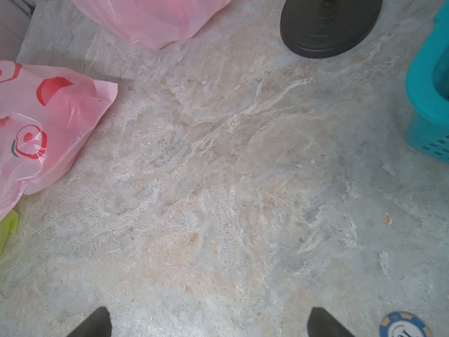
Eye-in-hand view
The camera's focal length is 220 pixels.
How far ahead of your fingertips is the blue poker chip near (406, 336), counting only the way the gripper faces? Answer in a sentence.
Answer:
The fingertips would draw level with the blue poker chip near (406, 336) after a forward move of 0.066 m.
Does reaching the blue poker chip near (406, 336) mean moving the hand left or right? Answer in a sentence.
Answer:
With respect to the fingers, the blue poker chip near (406, 336) is located on the right.
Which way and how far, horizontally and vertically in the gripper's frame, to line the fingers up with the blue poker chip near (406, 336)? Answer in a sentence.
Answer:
Aligning the claw with the blue poker chip near (406, 336) in the tool frame takes 0.189 m right and 0.122 m down.
